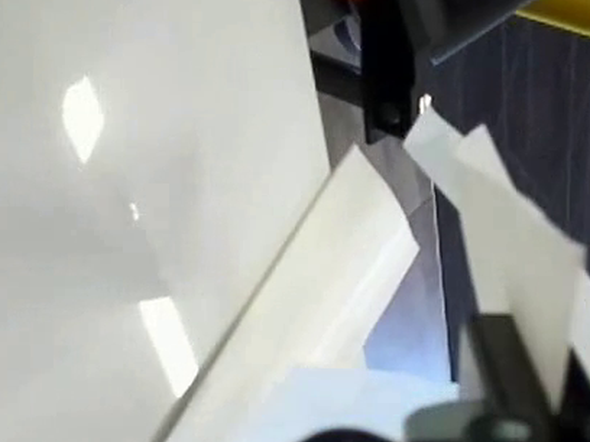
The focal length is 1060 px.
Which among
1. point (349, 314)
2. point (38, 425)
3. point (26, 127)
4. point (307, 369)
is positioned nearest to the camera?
point (26, 127)

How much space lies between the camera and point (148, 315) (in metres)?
0.307

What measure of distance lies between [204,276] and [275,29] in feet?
0.250

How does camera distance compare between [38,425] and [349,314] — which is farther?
[349,314]

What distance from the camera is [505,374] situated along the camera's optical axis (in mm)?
143

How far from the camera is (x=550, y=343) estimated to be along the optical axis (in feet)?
0.497

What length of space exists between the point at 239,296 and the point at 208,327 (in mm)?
15

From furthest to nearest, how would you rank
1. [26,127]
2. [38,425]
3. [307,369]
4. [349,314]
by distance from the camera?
[349,314] → [307,369] → [38,425] → [26,127]

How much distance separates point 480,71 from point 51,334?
2.023 metres

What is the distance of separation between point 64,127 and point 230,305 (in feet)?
0.327

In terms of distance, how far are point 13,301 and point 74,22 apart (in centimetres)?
7.0

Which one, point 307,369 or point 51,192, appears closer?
point 51,192

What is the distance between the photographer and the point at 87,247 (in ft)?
0.912

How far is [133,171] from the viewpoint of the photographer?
281 millimetres

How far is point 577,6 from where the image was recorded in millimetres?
1587

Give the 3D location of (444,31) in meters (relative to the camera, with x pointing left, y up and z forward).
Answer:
(-0.070, 0.088, 0.495)

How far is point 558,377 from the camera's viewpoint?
0.468ft

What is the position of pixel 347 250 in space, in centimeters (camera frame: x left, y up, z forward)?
(-1.9, -1.1, 37.5)

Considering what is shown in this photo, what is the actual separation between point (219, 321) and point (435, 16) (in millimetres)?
215

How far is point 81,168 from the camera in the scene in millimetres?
266

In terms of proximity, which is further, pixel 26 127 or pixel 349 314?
pixel 349 314

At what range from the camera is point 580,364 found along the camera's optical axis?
0.146 m

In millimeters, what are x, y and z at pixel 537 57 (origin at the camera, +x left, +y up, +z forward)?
(-546, 368, 2397)
